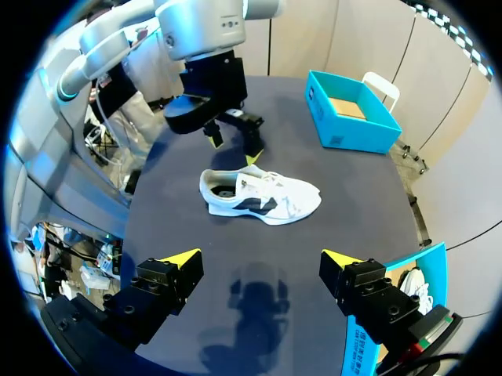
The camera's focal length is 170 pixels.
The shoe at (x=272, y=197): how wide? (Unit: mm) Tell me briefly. About 111 mm, judging by the image.
